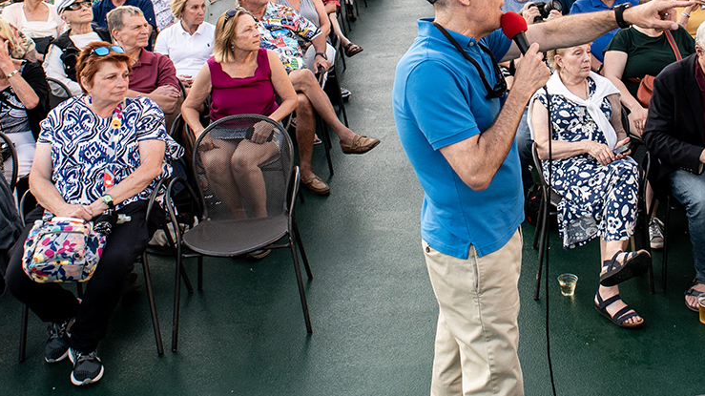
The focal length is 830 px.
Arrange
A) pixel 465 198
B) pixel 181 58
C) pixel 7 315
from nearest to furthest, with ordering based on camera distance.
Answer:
1. pixel 465 198
2. pixel 7 315
3. pixel 181 58

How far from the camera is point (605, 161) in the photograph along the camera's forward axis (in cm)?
358

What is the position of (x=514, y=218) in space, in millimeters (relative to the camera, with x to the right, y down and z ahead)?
(437, 56, 2223)

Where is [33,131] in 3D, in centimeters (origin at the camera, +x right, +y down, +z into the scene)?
(-157, -36, 457)

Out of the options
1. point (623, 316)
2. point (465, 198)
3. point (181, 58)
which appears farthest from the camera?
point (181, 58)

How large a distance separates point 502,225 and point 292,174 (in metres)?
1.79

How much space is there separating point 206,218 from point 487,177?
88.2 inches

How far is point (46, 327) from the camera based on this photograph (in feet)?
13.3

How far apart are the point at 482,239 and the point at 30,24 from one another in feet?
14.2

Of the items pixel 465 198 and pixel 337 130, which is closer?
pixel 465 198

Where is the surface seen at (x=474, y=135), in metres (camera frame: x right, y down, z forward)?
(0.30, -0.15, 2.03)

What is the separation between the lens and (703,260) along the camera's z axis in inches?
138

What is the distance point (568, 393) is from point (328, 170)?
272 centimetres

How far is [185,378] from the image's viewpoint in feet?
11.5

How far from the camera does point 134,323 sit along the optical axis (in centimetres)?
396

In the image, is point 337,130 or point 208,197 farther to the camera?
point 337,130

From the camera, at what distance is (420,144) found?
84.3 inches

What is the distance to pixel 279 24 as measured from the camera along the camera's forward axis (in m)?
5.61

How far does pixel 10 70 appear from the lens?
14.1 feet

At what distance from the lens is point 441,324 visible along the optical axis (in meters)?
2.39

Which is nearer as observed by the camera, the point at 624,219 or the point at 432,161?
the point at 432,161

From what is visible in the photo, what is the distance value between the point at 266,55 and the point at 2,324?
1.71m

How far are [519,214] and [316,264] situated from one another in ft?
7.13
